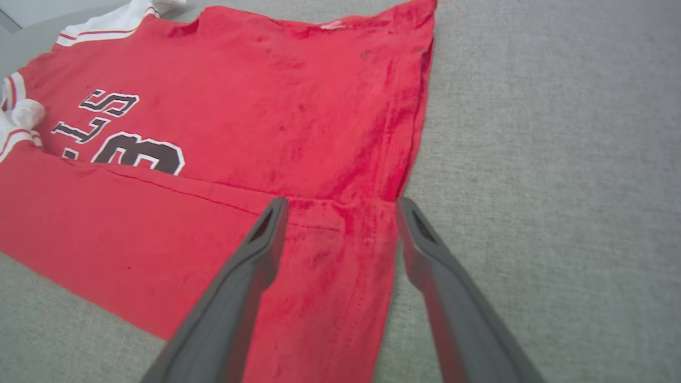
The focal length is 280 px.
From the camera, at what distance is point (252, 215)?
5.97 inches

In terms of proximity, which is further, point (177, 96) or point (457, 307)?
point (177, 96)

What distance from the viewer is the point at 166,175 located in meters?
0.175

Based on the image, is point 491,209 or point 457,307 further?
point 491,209

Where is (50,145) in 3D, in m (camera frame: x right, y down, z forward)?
(-0.244, -0.039, 0.218)

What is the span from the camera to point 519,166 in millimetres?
141

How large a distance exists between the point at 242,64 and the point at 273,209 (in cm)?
16.5

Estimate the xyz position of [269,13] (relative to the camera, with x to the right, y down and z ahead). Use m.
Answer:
(-0.069, -0.174, 0.261)

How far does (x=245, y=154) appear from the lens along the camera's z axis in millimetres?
170

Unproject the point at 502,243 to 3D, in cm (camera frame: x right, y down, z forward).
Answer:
(7.5, 2.4, 12.7)

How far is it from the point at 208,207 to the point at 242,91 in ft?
0.300

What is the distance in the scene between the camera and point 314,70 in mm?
195

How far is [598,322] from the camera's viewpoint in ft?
0.355

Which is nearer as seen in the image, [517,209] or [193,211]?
[517,209]

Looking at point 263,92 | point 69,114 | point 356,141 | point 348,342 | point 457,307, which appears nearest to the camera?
point 457,307

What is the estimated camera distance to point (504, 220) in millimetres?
131

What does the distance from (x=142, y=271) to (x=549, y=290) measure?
204 millimetres

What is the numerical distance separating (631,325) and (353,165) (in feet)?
0.453

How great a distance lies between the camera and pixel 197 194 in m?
0.164

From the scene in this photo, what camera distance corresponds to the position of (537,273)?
4.70 inches

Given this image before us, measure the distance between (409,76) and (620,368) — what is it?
0.547ft

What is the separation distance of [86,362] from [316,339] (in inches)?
5.17

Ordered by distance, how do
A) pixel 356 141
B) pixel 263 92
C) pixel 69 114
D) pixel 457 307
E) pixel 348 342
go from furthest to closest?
pixel 69 114
pixel 263 92
pixel 356 141
pixel 348 342
pixel 457 307
